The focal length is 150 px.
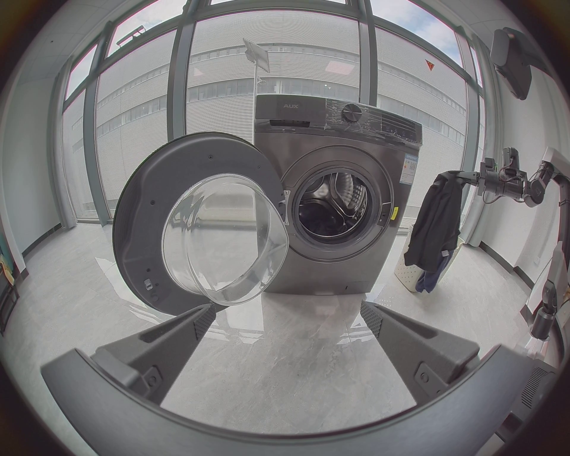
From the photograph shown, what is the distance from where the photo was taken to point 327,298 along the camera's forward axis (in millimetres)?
742

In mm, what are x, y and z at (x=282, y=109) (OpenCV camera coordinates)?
(-5, -348, 386)

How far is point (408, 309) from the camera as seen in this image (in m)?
0.631

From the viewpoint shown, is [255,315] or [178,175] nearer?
[178,175]

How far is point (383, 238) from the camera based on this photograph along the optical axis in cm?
57.9

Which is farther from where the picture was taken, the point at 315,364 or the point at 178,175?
the point at 315,364

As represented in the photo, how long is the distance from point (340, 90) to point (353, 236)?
3.725 feet

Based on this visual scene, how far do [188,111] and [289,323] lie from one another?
1646 mm

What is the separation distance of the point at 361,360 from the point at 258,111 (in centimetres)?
94.9

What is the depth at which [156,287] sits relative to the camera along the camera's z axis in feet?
0.762

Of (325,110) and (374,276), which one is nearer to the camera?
(325,110)

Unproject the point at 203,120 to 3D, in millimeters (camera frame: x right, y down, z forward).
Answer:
(-659, -865, 1011)

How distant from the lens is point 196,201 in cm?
24.9

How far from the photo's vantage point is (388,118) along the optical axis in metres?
0.376

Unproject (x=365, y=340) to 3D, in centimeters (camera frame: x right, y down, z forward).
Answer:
(34.9, 48.6, 52.1)

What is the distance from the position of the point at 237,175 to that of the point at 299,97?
315 millimetres

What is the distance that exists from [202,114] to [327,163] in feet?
3.897

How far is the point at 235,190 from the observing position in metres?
0.311

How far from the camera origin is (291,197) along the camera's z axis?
0.526 m

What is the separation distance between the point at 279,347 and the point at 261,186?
0.593 m

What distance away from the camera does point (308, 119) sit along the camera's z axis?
0.394m

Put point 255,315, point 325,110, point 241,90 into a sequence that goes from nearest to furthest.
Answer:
1. point 325,110
2. point 255,315
3. point 241,90

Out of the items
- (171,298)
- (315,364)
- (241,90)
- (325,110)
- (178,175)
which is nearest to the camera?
(178,175)
